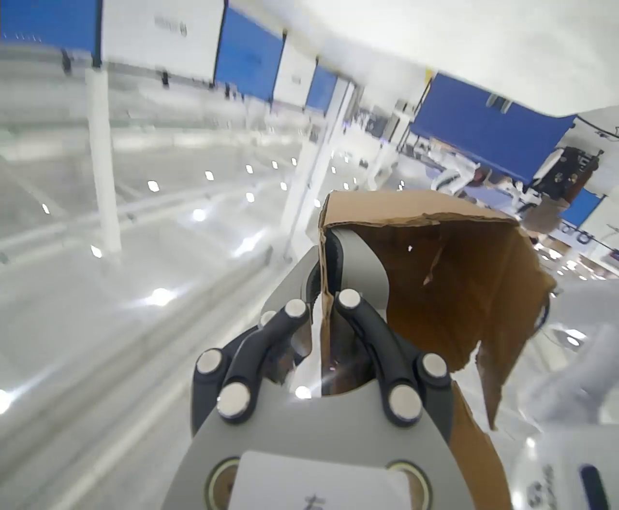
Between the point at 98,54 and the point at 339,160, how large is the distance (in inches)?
241.51

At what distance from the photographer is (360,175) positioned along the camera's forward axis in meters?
7.40

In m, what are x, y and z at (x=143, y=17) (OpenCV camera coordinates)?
(-1.787, -2.266, 2.036)

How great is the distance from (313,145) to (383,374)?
538.9cm

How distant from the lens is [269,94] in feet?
13.59

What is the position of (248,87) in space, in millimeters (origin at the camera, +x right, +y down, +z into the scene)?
(-1173, -2579, 3699)

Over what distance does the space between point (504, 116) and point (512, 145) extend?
135mm

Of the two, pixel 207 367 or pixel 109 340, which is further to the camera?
pixel 109 340

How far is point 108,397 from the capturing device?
7.338 ft

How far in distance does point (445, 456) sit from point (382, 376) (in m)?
0.02

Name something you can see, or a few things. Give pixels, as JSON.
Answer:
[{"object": "carton", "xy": [435, 270]}]

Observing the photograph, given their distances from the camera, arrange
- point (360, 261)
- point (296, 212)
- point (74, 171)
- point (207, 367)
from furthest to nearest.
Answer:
point (296, 212) > point (74, 171) > point (360, 261) > point (207, 367)

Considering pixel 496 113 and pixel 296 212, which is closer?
pixel 496 113

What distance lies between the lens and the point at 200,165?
197.13 inches

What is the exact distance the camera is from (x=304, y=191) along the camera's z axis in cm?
512.6

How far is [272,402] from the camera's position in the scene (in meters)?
0.06

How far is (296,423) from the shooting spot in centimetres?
5.3

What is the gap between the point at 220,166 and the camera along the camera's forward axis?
533.9cm
